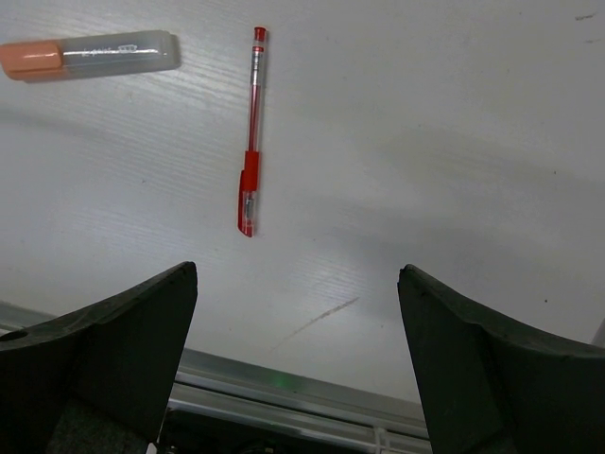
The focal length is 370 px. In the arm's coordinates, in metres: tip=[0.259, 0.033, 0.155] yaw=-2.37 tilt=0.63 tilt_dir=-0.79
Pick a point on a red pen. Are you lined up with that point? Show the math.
Red pen: pixel (249, 180)
Going straight down, the gripper lands at: (306, 204)
Error right in the image ≈ -0.043 m
Error up in the image ≈ 0.020 m
Image right, in the arm's axes = (cos(yaw), sin(yaw)) = (cos(-2.37), sin(-2.37)) = (-0.717, -0.697)
Image up, in the arm's axes = (-sin(yaw), cos(yaw)) = (0.697, -0.717)
Move = error right * image right + error up * image up = -0.043 * (-0.717, -0.697) + 0.020 * (0.697, -0.717) = (0.045, 0.016) m
Goal = tip + move = (0.259, 0.033) + (0.045, 0.016) = (0.304, 0.049) m
Length of the move = sqrt(0.045^2 + 0.016^2) = 0.048 m
Lined up (within 0.02 m)? 0.048 >= 0.02, so no
